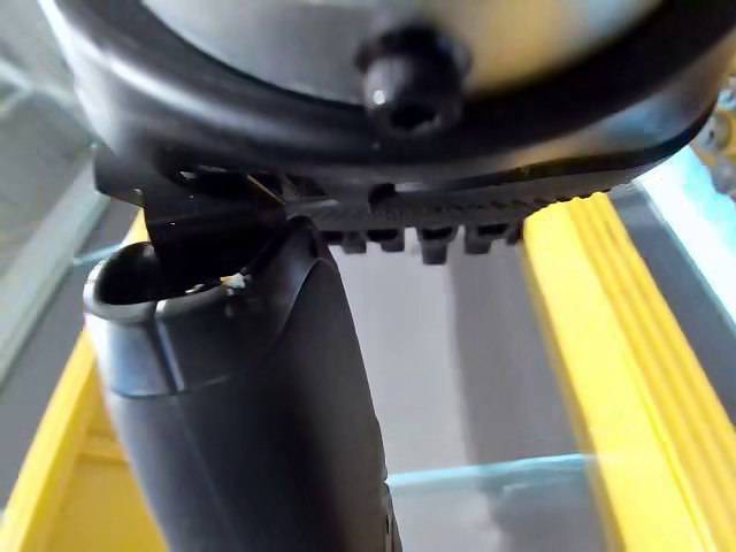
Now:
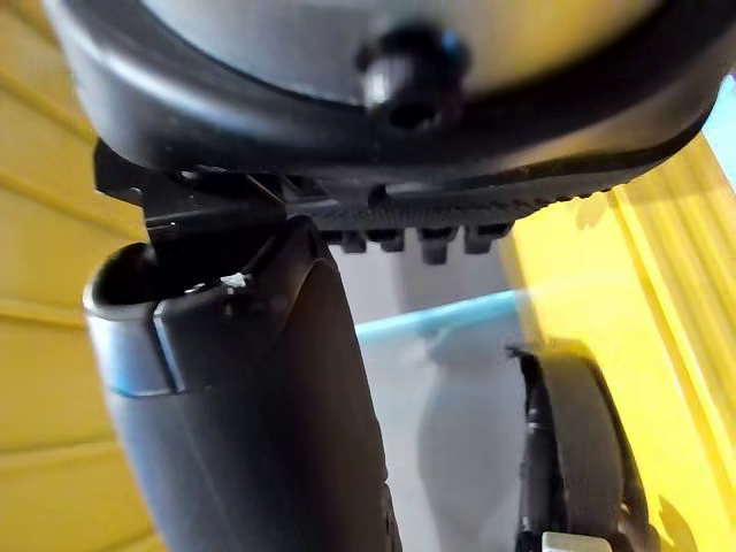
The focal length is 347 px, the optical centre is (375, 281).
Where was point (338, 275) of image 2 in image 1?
on the gripper
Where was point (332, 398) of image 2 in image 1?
on the gripper
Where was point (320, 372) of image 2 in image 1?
on the gripper
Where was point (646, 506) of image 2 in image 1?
out of view
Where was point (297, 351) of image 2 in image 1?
on the gripper
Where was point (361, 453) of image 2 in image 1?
on the gripper
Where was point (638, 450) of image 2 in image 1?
out of view
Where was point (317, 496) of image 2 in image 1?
on the gripper
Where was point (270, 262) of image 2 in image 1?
on the gripper
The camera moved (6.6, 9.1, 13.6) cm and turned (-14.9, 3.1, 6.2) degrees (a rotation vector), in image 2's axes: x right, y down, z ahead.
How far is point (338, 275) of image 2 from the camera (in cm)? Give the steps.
Same point in image 1: it moves with the camera, so can't triangulate
Depth by eye ~ 8.5 cm
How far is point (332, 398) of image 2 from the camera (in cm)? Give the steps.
Same point in image 1: it moves with the camera, so can't triangulate
Depth by eye ~ 7.3 cm
